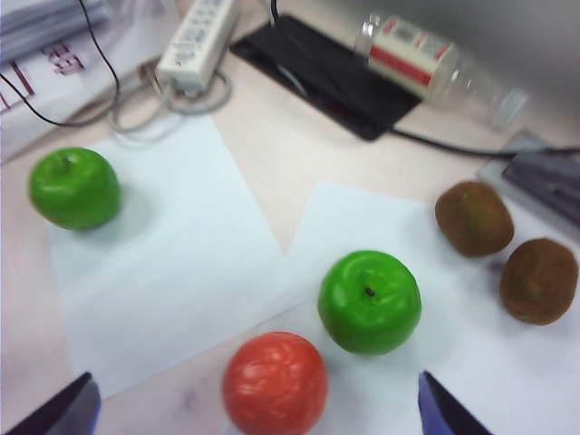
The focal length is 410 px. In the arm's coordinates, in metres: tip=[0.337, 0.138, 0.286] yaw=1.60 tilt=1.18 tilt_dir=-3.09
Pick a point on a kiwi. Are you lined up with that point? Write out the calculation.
Kiwi: pixel (540, 271)
Spot straight below the gripper: below the picture
Gap right in the picture ≈ 0.188 m
Gap up in the picture ≈ 0.134 m
Picture right, in the arm's axes = (cos(yaw), sin(yaw)) = (cos(1.60), sin(1.60)) = (-0.029, 1.000)
Picture up, in the arm's axes = (-sin(yaw), cos(yaw)) = (-1.000, -0.029)
Move = gap right × picture right + gap up × picture up = 0.188 × (-0.029, 1.000) + 0.134 × (-1.000, -0.029) = (-0.139, 0.184) m
Goal = tip + move = (0.337, 0.138) + (-0.139, 0.184) = (0.198, 0.322) m
Distance to move = √((-0.139)² + 0.184²) = 0.231 m
Lined up (within 0.02 m)? 0.231 ≥ 0.02, so no
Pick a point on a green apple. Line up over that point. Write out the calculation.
Green apple: pixel (73, 185)
Spot straight below the gripper: below the picture
Gap right in the picture ≈ -0.209 m
Gap up in the picture ≈ 0.218 m
Picture right, in the arm's axes = (cos(yaw), sin(yaw)) = (cos(1.60), sin(1.60)) = (-0.029, 1.000)
Picture up, in the arm's axes = (-sin(yaw), cos(yaw)) = (-1.000, -0.029)
Move = gap right × picture right + gap up × picture up = -0.209 × (-0.029, 1.000) + 0.218 × (-1.000, -0.029) = (-0.212, -0.215) m
Goal = tip + move = (0.337, 0.138) + (-0.212, -0.215) = (0.125, -0.077) m
Distance to move = √((-0.212)² + (-0.215)²) = 0.302 m
Lined up already (within 0.02 m)? 0.302 ≥ 0.02, so no
